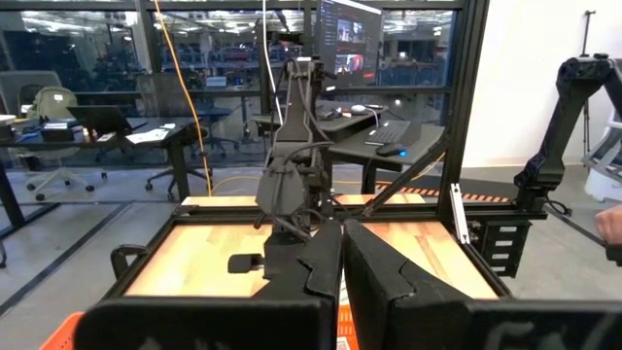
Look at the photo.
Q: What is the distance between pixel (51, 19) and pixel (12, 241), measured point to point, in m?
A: 2.4
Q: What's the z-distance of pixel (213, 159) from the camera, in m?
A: 3.7
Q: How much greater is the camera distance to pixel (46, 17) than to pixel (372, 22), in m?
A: 1.8
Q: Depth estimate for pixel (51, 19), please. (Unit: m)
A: 3.3
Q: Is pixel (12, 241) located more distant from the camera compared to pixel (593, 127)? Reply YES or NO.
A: NO
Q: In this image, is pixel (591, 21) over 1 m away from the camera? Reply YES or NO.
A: YES
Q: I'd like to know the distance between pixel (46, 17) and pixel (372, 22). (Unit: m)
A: 3.7
